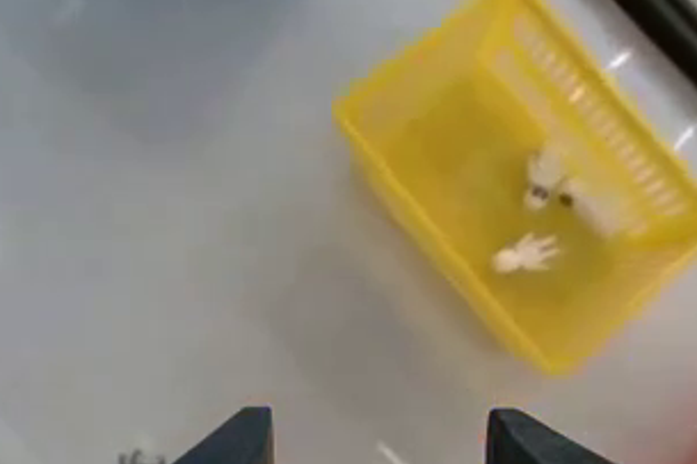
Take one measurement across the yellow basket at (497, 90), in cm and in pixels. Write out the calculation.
Real size ≈ 15.2 cm
Edges: (413, 44), (638, 306)
Size in pixels = √((638 − 413)² + (306 − 44)²) = 345 px
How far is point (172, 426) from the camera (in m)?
0.344
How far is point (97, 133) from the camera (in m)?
0.361
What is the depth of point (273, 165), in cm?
36.8
